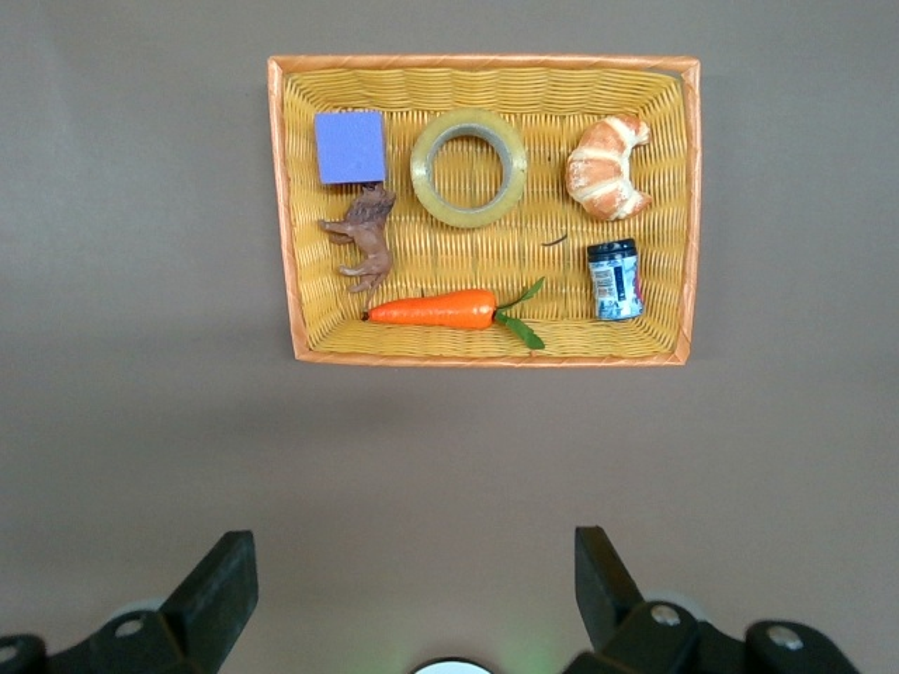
From the camera's view, to which side is the gripper displaced from the brown toy animal, left or right?
Right.
Should the gripper head left in the camera's view if it wants to get sideways closer to the brown toy animal?
Yes.
